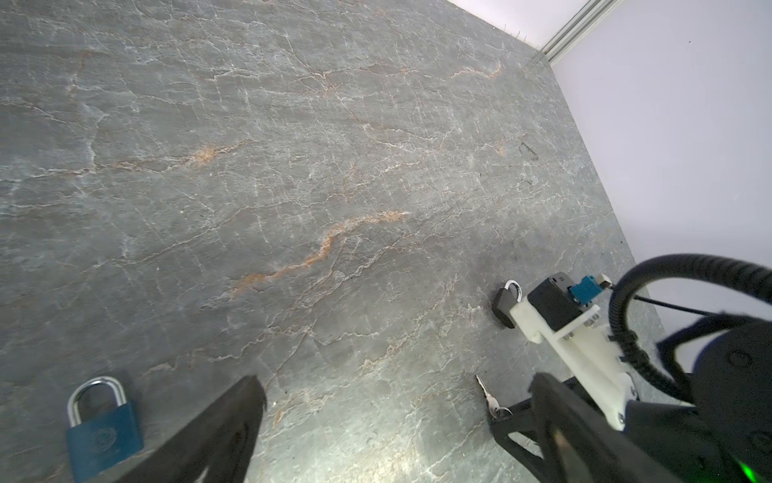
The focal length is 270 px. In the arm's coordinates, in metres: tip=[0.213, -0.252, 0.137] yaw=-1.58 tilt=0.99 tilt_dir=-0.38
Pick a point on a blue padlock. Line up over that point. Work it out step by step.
Blue padlock: at (103, 440)
Spot straight below the gripper: (303, 383)
Gap right in the picture ≈ -0.099 m
Gap up in the picture ≈ -0.021 m
Picture right, in the arm's axes = (cos(yaw), sin(yaw)) = (cos(-1.58), sin(-1.58)) = (-0.009, -1.000)
Picture up, in the arm's axes = (-sin(yaw), cos(yaw)) = (1.000, -0.009)
Move = gap right × picture right + gap up × picture up = -0.099 × (-0.009, -1.000) + (-0.021) × (1.000, -0.009) = (-0.020, 0.099) m
Goal = tip + move = (0.213, -0.252) + (-0.020, 0.099) = (0.193, -0.153) m
Length of the move = √((-0.020)² + 0.099²) = 0.101 m
Lined up to begin with (within 0.02 m)? 0.101 ≥ 0.02, so no
